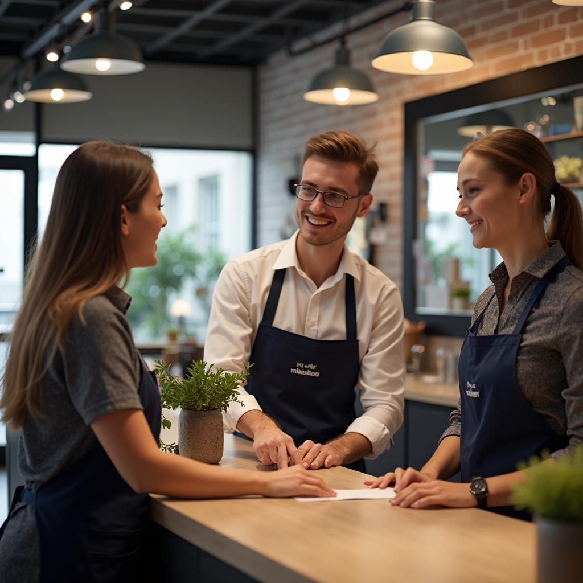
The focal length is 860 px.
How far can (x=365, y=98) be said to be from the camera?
4707 mm

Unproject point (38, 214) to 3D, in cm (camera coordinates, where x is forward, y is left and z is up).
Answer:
(748, 219, 66)

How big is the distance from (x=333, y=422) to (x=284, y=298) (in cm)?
44

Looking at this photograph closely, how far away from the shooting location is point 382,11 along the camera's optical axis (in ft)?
20.3

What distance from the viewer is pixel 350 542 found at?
1.64 metres

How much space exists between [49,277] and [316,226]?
1.12 meters

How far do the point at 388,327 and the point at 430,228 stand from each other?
3078 millimetres

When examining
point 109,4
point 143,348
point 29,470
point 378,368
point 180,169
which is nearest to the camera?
point 29,470

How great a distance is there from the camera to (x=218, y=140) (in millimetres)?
7992

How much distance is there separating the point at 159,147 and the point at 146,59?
0.80 meters

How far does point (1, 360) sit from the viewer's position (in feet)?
24.0

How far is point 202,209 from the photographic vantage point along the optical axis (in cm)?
1001

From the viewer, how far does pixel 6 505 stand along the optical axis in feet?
18.9

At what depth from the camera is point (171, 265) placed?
9141 millimetres

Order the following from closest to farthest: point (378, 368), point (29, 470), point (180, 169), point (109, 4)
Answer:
1. point (29, 470)
2. point (378, 368)
3. point (109, 4)
4. point (180, 169)

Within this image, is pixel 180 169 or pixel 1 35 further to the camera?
pixel 180 169

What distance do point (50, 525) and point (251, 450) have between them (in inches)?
34.1

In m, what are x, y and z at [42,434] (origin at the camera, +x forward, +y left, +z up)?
(1.83, 0.53, -0.30)

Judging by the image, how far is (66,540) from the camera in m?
1.83

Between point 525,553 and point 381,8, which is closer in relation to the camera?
point 525,553

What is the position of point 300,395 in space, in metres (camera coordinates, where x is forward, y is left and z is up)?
(2.73, -0.03, -0.33)

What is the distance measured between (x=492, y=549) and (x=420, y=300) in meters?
4.27
